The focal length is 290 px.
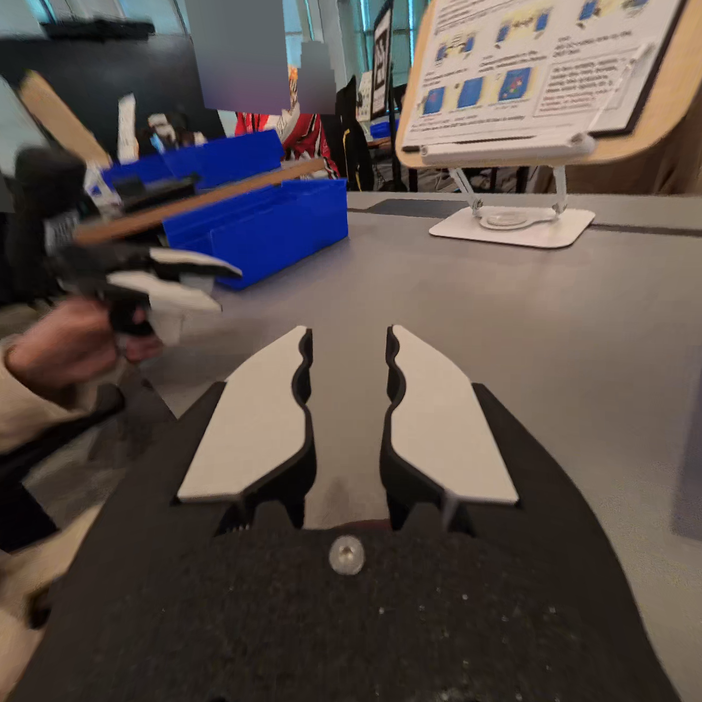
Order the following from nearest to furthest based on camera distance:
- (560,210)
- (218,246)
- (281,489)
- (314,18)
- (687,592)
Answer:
1. (281,489)
2. (687,592)
3. (218,246)
4. (560,210)
5. (314,18)

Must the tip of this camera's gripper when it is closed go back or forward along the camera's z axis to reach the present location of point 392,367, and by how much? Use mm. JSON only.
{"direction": "back", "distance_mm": 42}

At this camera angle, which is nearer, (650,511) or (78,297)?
(650,511)

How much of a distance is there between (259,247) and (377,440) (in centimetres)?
38.1

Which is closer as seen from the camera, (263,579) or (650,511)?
(263,579)

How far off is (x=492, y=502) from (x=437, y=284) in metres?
0.36

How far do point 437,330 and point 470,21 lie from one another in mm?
429

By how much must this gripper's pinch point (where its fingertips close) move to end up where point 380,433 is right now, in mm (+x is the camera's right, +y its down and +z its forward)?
(24, 73, 85)

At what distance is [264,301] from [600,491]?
1.357ft

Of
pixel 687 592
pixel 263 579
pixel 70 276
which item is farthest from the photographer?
pixel 70 276

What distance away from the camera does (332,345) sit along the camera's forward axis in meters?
0.33

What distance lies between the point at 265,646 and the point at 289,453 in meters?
0.03

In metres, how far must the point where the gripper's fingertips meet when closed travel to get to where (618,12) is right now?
0.46

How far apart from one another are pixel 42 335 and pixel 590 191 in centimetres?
197.1

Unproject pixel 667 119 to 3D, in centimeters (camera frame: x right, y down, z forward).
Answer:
(30.8, -22.5, 28.7)

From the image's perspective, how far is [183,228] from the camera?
0.56 metres

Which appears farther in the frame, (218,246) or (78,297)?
(218,246)

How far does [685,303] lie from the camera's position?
284 millimetres

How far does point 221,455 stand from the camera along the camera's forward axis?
7.0cm

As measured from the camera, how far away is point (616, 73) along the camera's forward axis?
1.002ft

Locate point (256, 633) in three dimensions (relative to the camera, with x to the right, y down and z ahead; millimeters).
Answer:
(-13, 39, 41)

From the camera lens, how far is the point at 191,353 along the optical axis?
36.2 cm

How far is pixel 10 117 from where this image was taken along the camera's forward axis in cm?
300.6

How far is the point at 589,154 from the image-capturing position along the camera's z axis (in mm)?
326

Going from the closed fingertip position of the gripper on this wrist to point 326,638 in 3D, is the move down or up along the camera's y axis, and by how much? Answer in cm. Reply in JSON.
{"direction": "down", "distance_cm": 4.9}

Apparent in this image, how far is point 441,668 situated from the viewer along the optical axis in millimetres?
38

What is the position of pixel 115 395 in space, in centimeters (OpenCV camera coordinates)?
(-30.3, 5.7, 37.9)
